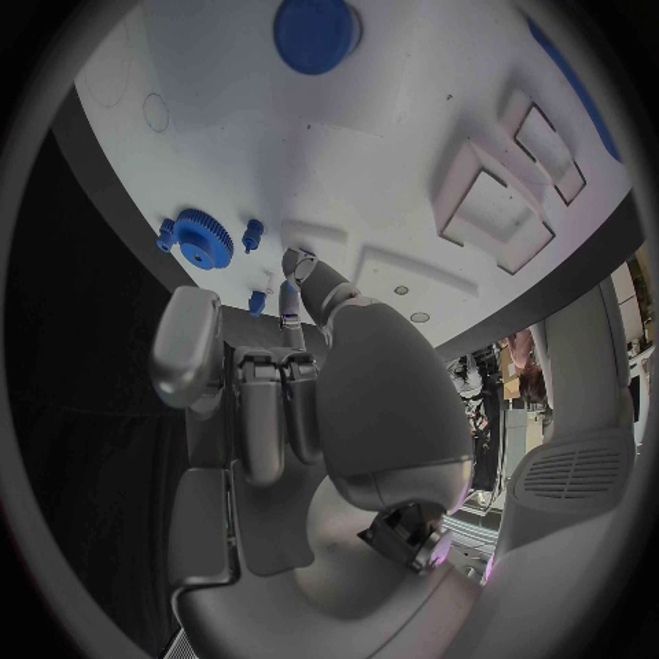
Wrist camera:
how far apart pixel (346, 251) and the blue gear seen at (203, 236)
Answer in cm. 12.3 cm
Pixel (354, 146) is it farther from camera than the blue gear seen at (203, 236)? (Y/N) N
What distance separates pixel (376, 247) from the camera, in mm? 131 mm
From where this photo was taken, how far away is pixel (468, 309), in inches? 6.3 in
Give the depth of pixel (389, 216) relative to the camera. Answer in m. 0.105 m
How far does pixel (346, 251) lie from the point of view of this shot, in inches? 5.5 in
